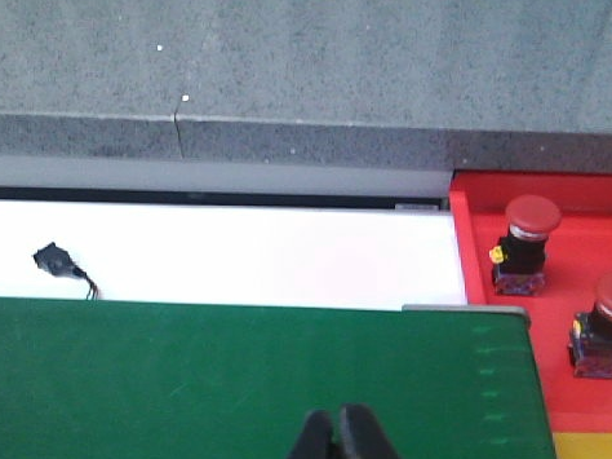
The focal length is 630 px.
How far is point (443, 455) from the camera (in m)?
0.33
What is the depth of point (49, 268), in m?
0.50
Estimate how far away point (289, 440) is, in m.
0.34
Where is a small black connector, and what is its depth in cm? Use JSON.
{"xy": [53, 259], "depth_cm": 50.3}
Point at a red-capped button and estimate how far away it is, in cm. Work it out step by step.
Position in the image: (532, 213)
Endpoints: (506, 214), (561, 214)
Size in pixels = 561 - 506 = 55 px
Physical size ≈ 3.7 cm
Distance from the camera = focal length * physical size / size in pixels = 630 * 3.7 / 55 = 42.4 cm
